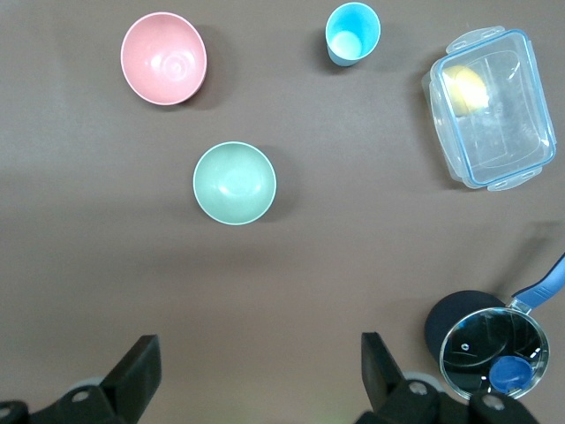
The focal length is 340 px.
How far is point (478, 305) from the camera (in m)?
0.568
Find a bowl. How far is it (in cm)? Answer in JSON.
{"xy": [163, 50], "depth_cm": 55.8}
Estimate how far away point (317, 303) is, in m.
0.635
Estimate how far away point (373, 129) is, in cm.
57.4
